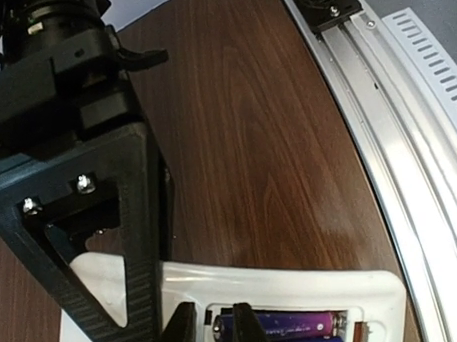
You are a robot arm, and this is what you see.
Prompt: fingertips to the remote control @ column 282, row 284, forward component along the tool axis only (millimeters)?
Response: I'd say 14 mm.

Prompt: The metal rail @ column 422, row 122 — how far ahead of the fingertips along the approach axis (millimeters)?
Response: Estimated 186 mm.

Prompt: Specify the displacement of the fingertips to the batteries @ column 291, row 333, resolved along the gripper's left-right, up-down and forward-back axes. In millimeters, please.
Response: 26 mm right, 12 mm down and 0 mm forward in the gripper frame.

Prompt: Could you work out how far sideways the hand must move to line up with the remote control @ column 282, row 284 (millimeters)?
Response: From here, 23 mm right.

